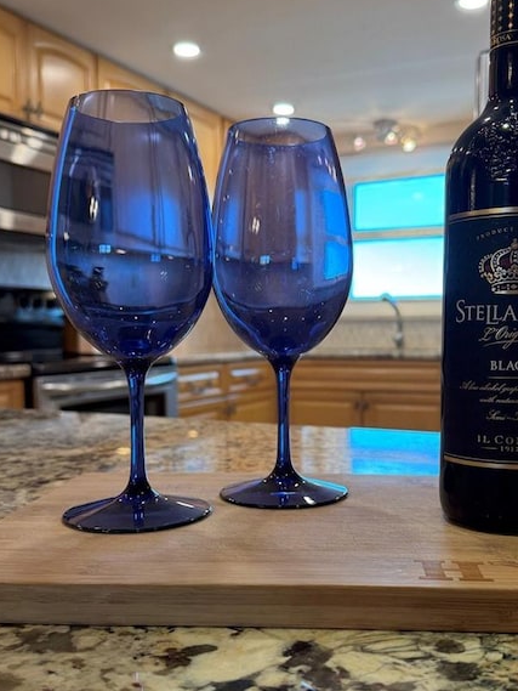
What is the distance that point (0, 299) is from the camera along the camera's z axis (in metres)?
3.11

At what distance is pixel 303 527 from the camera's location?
429 millimetres

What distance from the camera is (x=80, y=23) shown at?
114 inches

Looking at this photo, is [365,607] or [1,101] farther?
[1,101]

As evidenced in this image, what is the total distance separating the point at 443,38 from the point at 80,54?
4.92 feet

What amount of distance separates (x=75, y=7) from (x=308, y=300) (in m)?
2.62

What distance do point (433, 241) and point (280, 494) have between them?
4.12 m

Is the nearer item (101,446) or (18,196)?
(101,446)

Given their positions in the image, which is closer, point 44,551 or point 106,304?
point 44,551

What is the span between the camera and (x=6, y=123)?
9.01 ft

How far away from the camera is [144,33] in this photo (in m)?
2.97

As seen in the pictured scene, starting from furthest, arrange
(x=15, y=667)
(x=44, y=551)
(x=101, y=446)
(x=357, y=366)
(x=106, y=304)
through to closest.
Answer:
1. (x=357, y=366)
2. (x=101, y=446)
3. (x=106, y=304)
4. (x=44, y=551)
5. (x=15, y=667)

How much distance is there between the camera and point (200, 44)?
10.1ft

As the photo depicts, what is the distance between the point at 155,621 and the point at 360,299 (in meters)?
4.32

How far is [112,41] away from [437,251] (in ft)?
7.41

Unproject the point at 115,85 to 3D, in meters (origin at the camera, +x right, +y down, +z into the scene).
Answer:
(-0.64, -1.17, 3.36)

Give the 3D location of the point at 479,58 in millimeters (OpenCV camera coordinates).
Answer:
(776, -1002, 2536)

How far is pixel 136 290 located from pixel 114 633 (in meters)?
0.22

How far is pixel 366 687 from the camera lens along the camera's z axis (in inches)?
10.7

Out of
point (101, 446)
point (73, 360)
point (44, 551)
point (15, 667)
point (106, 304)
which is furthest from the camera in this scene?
point (73, 360)

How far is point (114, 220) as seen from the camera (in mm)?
463

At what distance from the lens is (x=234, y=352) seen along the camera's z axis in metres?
4.09

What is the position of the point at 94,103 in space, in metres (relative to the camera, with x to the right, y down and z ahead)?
(-0.10, -0.15, 0.47)
